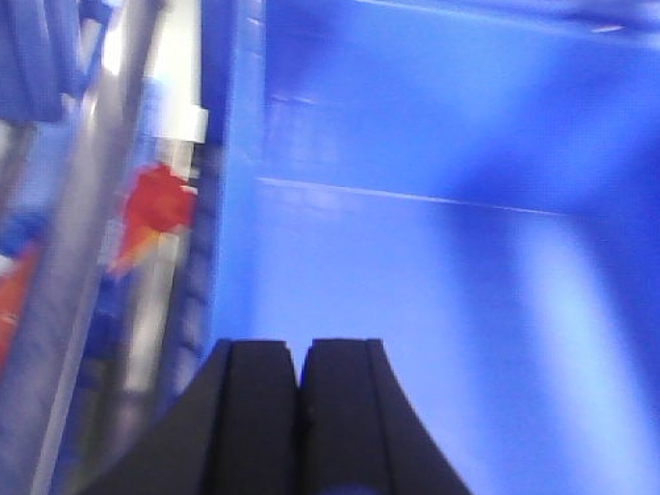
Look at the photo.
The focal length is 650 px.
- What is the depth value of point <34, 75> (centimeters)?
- Looks like 46.3 cm.
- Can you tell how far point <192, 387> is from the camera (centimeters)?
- 10.2 cm from the camera.
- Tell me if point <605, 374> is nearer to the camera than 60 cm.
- yes
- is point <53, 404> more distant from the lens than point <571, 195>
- no
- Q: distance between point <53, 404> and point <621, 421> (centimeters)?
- Close to 34.8 cm.
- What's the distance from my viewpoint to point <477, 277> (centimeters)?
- I'd say 47.7 cm.
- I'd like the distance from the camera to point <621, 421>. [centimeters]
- That's 44.0 cm.
